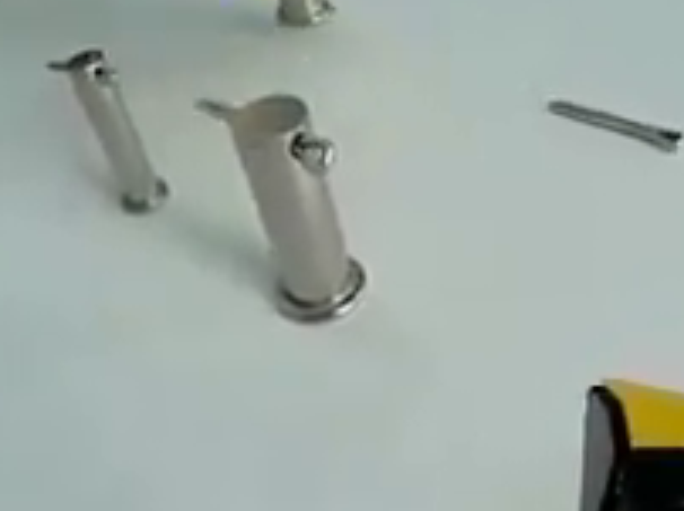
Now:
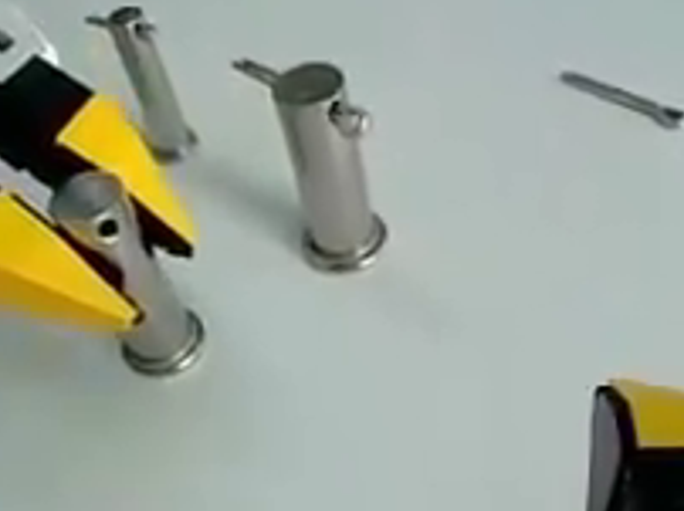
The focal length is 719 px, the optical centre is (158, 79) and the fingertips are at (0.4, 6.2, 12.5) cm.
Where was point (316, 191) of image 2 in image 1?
[286, 235]
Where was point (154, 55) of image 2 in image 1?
[117, 100]
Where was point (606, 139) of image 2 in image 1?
[596, 165]
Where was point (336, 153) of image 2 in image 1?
[304, 192]
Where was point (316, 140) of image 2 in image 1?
[281, 178]
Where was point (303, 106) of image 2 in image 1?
[264, 142]
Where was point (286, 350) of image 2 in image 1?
[262, 394]
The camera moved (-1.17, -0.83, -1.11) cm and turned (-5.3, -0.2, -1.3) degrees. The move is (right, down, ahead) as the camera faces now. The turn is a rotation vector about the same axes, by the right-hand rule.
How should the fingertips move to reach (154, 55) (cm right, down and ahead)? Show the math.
Match in image 1: (117, 100)
Lens distortion: small
With the camera's turn undone = (117, 100) rotated by (5.3, 0.2, 1.3) degrees = (120, 33)
Disparity in x = 120 - 154 = -34 px
Pixels from centre = 120 - 158 = -38 px
Depth = (focal length * move right - pixels from centre * move ahead) / disparity = (719 * (-1.17) - (-38) * (-1.11)) / (-34) = (-841.23 - 42.18) / (-34) = -883.41 / (-34) = 26.0 cm
Right of the camera = (x - centre x) * depth / focal length = (154 - 158) * 26.0 / 719 = -0.1 cm
Down from the camera = (y - centre y) * depth / focal length = (55 - 79) * 26.0 / 719 = -0.9 cm
Offset = (right, down, depth) - fingertips = (-0.1, -0.9, 26.0) - (0.4, 6.2, 12.5) = (-0.5, -7.1, 13.5) cm
Would closing now pinch that exact spot? no
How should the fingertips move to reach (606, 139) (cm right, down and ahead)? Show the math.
Match in image 1: (596, 165)
Lens distortion: too large to triangulate
Depth: about 21.1 cm
Right of the camera: about 15.3 cm
Down from the camera: about 2.1 cm
Offset = (right, down, depth) - fingertips = (15.3, 2.1, 21.1) - (0.4, 6.2, 12.5) = (14.9, -4.1, 8.6) cm
Would closing now pinch that exact spot? no
